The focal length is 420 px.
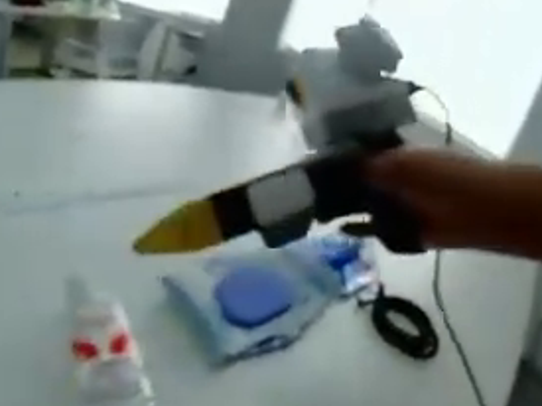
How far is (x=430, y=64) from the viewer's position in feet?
7.76

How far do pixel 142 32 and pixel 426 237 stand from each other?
10.398ft

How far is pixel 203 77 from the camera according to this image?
339.7 centimetres

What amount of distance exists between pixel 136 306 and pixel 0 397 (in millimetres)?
167

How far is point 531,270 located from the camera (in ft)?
3.59

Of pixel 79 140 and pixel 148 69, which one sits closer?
pixel 79 140

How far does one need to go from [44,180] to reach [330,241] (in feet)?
1.44

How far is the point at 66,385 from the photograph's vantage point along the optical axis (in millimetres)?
272

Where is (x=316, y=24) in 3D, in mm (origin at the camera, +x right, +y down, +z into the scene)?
(356, -1266, 2781)

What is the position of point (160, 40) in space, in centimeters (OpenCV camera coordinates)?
(-79.1, -126.6, 296.1)

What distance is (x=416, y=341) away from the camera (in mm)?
497

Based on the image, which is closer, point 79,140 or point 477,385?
point 477,385

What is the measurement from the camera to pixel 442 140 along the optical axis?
2.37 meters

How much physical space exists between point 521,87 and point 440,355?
2.14 m

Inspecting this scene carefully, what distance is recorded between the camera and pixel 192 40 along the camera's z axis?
9.707 ft

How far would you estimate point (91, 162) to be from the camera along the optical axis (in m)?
0.62

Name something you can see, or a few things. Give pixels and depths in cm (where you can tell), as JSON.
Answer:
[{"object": "clear plastic bottle", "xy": [107, 381]}, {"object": "black cable coil", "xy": [406, 326]}, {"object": "blue wipes pack", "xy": [251, 304], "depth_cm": 43.7}]

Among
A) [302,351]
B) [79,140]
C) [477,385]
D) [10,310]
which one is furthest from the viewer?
[79,140]
